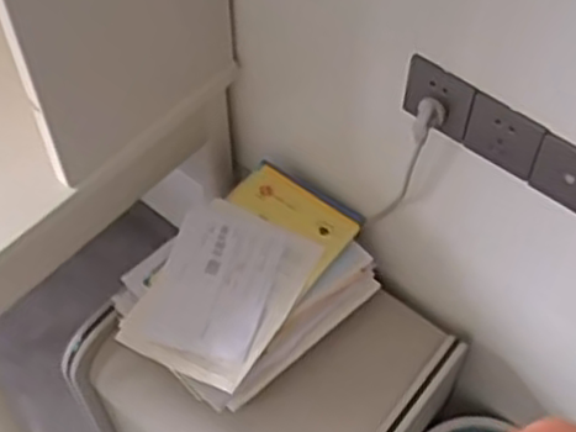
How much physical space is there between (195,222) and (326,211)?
0.611 feet

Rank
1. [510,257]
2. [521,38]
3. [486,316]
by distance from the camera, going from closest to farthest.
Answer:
1. [521,38]
2. [510,257]
3. [486,316]

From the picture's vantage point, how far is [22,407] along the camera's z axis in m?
1.559

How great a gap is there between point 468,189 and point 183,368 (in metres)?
0.412

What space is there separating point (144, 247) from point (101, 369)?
59.1 cm

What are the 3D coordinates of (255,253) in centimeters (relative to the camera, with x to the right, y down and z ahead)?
(-4.3, 5.0, 112.6)

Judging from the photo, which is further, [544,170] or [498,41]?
[544,170]

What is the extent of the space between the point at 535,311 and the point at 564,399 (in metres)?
0.165

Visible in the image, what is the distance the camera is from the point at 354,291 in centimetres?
116.8

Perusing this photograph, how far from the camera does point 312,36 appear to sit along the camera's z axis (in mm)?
994

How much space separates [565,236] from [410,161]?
21.3 cm

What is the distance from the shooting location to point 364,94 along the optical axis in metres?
1.005

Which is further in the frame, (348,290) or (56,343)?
(56,343)

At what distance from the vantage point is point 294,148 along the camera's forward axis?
1.186 metres

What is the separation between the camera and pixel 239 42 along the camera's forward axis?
111.0 centimetres

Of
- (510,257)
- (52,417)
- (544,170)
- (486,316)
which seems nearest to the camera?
(544,170)

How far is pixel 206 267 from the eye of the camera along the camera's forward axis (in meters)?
1.103

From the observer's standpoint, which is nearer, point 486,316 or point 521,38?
point 521,38

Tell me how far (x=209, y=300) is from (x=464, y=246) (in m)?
0.336

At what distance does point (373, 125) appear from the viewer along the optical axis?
40.61 inches

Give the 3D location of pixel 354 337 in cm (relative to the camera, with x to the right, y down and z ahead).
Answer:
(9.8, 17.6, 121.1)

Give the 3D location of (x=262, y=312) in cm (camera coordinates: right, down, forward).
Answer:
(-3.3, 12.4, 107.8)

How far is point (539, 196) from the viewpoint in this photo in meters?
0.910
